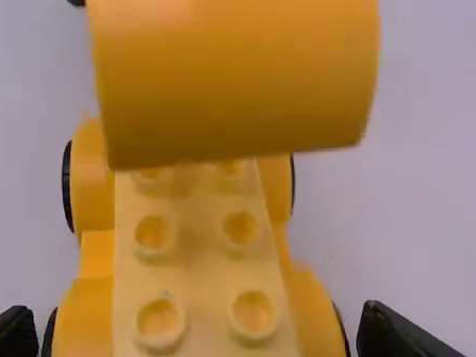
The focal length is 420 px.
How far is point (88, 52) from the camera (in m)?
0.18
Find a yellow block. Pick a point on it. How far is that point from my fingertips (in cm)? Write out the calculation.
Where the fingertips would meet: at (196, 327), depth ≈ 9.5 cm
Yellow block: at (235, 20), depth ≈ 4.6 cm
Forward = object depth - fingertip depth = 4.6 - 9.5 = -4.9 cm
Right of the fingertips ≈ 0.4 cm
Down from the fingertips ≈ -5.2 cm
Straight-line distance = sqrt(forward^2 + right^2 + down^2) = sqrt((-4.9)^2 + 0.4^2 + (-5.2)^2) = 7.2 cm
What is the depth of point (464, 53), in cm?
18.9
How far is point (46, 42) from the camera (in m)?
0.18
